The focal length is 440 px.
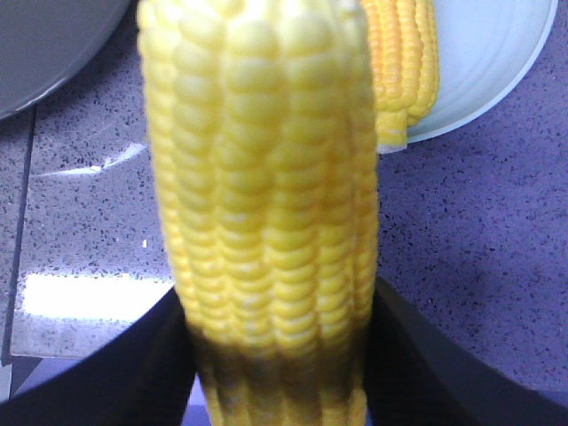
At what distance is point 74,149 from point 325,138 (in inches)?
8.51

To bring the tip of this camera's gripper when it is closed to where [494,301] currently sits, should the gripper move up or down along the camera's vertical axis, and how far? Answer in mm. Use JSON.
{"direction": "down", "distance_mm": 25}

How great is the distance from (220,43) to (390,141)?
156mm

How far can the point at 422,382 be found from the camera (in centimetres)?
7.5

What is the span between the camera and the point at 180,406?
0.099m

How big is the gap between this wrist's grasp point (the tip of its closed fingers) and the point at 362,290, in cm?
3.2

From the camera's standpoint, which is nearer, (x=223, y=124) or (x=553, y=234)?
(x=223, y=124)

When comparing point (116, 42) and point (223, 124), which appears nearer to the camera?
point (223, 124)

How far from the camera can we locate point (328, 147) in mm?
73

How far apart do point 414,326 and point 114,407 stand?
0.058 metres

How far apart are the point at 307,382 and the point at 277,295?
0.083ft

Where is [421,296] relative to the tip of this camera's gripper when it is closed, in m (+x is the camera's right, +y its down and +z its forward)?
(0.074, 0.023, 0.119)

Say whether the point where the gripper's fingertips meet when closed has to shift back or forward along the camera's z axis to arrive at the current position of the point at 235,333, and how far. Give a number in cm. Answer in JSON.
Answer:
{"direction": "back", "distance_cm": 3.1}

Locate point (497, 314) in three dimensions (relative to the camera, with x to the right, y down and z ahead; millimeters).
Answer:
(114, 62, 238)

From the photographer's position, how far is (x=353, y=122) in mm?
74

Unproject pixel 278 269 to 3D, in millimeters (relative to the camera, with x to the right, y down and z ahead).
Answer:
(-1, 13, 81)

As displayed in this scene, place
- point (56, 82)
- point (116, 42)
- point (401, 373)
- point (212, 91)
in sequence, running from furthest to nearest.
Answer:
point (116, 42) > point (56, 82) > point (401, 373) > point (212, 91)

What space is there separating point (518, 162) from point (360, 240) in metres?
0.197

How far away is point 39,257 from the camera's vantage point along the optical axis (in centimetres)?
24.2

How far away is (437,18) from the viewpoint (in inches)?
9.76

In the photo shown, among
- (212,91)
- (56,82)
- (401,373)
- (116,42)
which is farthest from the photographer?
(116,42)

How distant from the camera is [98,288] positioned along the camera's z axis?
9.41 inches

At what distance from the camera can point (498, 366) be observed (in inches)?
9.26

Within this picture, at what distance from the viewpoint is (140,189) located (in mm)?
244

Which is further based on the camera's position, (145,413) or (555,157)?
(555,157)

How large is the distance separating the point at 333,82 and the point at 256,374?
63 millimetres

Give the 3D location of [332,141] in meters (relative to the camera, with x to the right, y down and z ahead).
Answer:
(0.008, -0.010, 0.073)
